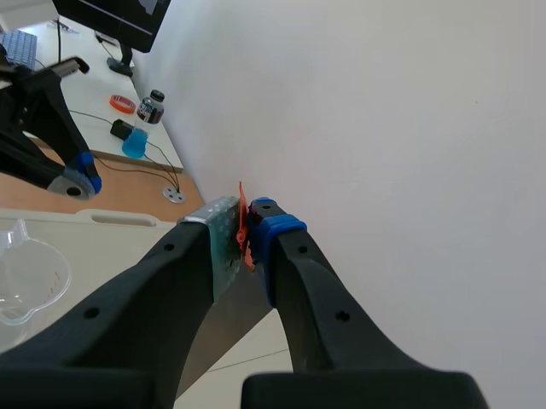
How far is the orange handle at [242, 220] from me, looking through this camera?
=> Roughly 5.1 in.
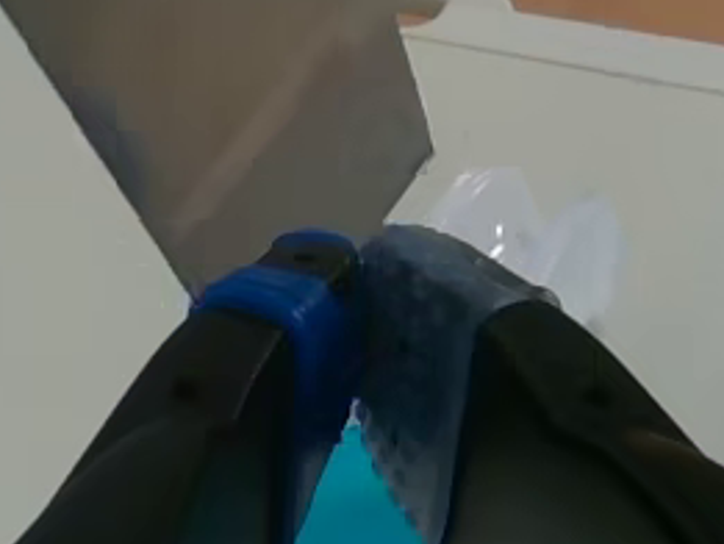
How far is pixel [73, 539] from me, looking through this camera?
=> Roughly 2.9 in.
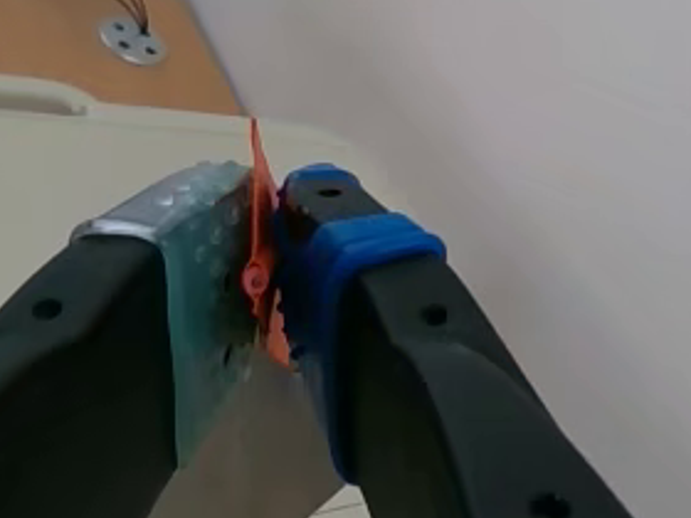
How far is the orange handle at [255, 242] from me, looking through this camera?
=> Roughly 5.0 in.
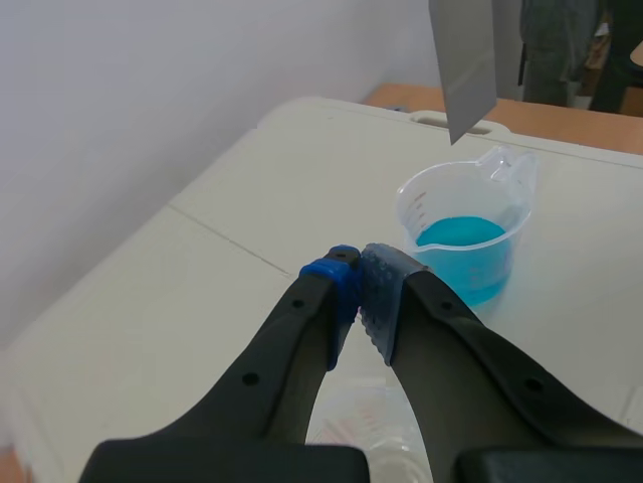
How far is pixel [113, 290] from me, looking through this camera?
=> Roughly 17.9 in.
